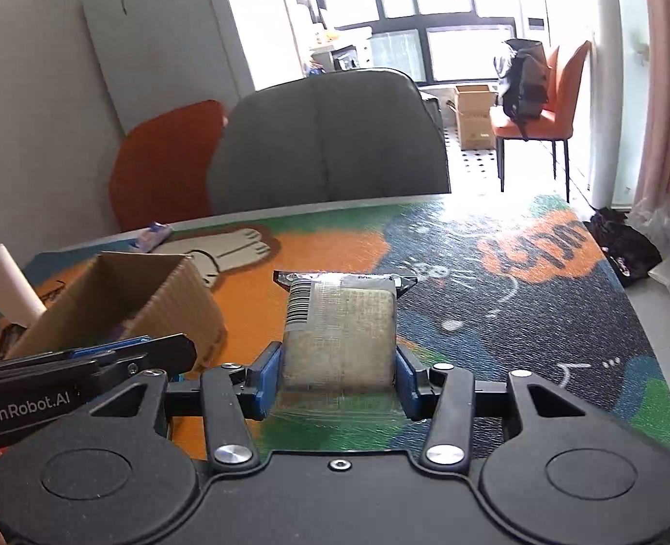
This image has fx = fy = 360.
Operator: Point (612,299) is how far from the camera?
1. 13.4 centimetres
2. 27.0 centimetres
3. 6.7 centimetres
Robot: 2.
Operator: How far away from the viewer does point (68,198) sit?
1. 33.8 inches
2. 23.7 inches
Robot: 1.
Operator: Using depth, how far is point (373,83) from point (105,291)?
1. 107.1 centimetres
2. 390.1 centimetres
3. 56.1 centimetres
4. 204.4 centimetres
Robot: 3.
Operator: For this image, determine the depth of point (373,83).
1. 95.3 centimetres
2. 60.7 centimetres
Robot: 2.
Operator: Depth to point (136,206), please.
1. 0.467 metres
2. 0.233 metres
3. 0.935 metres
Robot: 3.
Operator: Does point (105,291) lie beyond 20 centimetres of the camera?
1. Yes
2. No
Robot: 1.
